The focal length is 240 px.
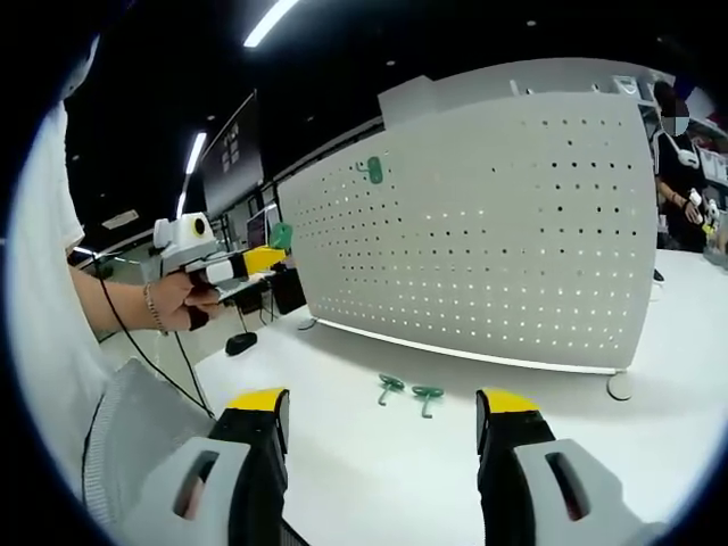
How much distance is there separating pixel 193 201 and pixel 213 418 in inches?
223.00

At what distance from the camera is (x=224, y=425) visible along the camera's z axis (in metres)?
0.065

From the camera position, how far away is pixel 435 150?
28.3 cm

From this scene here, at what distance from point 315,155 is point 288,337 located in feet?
14.695

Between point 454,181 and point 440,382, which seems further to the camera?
point 440,382

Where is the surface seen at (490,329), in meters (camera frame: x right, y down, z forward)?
(0.169, 0.074, 0.326)

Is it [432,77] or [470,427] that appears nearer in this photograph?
[470,427]

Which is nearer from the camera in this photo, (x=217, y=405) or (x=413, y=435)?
(x=413, y=435)

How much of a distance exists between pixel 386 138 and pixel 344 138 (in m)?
4.100

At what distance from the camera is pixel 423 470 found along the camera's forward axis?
0.195m

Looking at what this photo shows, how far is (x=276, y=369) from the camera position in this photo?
0.441m

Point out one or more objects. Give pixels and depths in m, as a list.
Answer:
- white pegboard (501, 228): 0.269 m
- white table (375, 468): 0.209 m

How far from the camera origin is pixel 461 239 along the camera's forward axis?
30.9 cm

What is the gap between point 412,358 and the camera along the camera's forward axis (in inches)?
15.92

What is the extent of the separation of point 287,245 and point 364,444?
10.18 inches

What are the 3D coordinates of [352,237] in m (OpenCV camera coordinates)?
(-0.047, -0.078, 0.439)

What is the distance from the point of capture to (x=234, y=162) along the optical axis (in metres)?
0.695

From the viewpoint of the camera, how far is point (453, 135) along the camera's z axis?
0.851 ft
